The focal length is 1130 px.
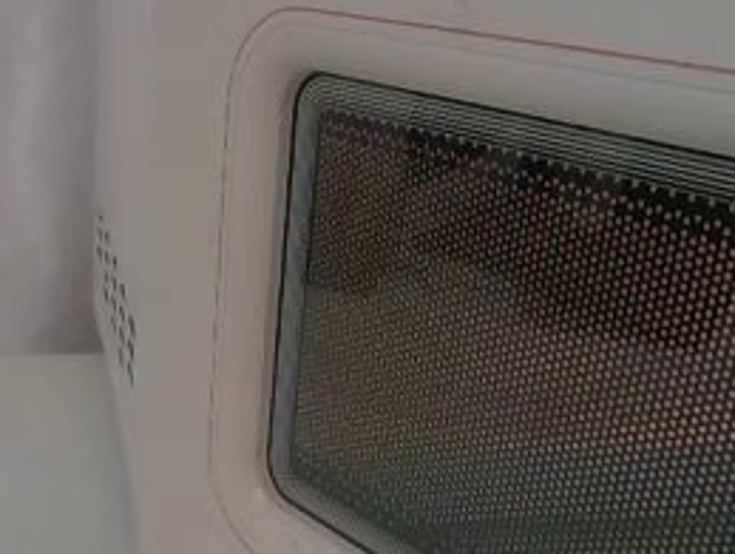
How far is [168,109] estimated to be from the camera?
0.337 meters

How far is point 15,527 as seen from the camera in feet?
1.412

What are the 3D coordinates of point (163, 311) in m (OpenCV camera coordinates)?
(-0.065, 0.011, 0.355)

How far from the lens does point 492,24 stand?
0.253m

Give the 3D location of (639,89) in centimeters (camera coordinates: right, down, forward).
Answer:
(5.1, -3.6, 23.1)

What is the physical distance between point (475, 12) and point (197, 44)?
0.100 metres

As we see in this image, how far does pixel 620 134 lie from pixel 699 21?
2.7 cm

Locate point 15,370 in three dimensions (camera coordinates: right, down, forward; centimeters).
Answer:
(-18.5, 4.9, 57.5)

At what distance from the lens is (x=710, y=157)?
22.7cm

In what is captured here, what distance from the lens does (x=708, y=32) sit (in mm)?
220

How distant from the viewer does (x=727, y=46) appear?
218 mm

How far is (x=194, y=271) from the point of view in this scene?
34.1 centimetres

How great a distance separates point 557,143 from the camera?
25.0 centimetres

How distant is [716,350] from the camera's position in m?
0.234
